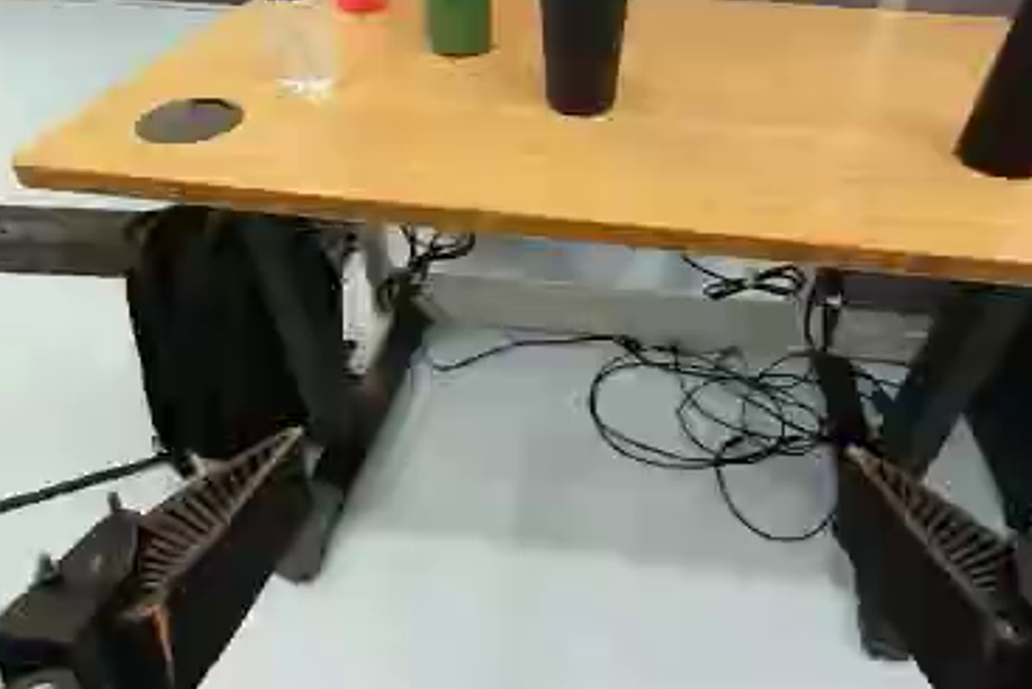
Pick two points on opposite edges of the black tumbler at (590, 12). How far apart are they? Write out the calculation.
Real size ≈ 7.5 cm
Opposite edges: (541, 12), (625, 12)
Size in pixels = 625 − 541 = 84 px
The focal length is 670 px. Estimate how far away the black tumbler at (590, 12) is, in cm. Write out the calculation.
Depth = focal length × real size / size in pixels = 670 × 7.5 / 84 = 59.8 cm
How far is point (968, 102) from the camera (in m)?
0.713
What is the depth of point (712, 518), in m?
1.104
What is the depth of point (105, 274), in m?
1.544
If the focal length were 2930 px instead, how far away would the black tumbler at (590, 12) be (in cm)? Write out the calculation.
Depth = focal length × real size / size in pixels = 2930 × 7.5 / 84 = 261.6 cm
